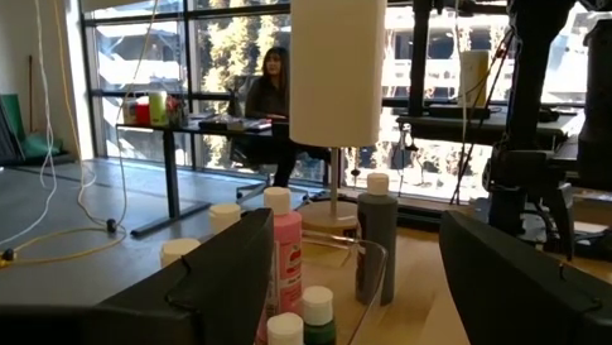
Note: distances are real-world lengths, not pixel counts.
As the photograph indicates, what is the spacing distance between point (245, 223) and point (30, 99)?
5.277 metres

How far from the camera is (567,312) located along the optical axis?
0.059 meters

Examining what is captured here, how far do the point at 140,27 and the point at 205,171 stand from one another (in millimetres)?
1606

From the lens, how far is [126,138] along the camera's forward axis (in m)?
4.462

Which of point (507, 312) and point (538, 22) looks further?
point (538, 22)

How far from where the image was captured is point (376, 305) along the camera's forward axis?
51.3 centimetres

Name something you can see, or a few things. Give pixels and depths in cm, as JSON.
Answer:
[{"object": "table", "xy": [425, 331], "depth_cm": 46.3}]

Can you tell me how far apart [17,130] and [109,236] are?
8.333 feet

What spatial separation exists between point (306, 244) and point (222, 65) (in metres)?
3.461

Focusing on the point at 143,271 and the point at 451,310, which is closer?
the point at 451,310

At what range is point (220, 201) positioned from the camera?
3.411 meters

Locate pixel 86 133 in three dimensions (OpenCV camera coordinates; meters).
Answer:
(-2.486, -0.446, 4.665)

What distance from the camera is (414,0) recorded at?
117.8 cm

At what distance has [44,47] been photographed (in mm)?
4329

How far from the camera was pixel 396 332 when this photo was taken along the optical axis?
18.17 inches

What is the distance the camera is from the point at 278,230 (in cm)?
40.4

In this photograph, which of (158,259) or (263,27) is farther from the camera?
(263,27)

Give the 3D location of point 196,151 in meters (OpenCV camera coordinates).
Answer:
(-1.122, -0.223, 4.216)
